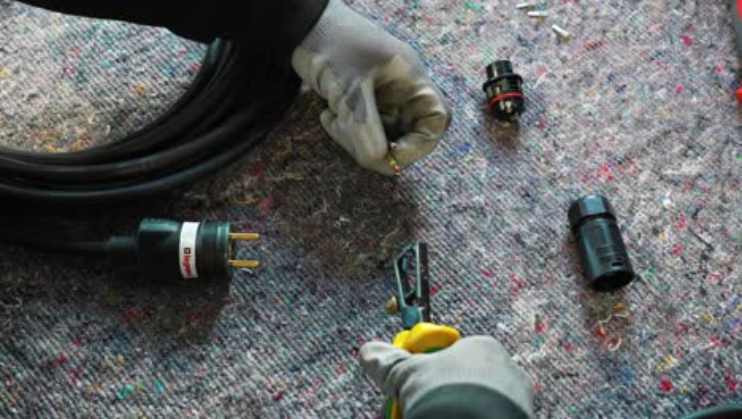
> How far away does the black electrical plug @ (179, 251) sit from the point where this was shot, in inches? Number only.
31.0
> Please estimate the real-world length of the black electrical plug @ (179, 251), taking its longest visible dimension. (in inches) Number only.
3.9
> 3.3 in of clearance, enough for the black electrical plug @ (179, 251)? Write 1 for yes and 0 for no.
1
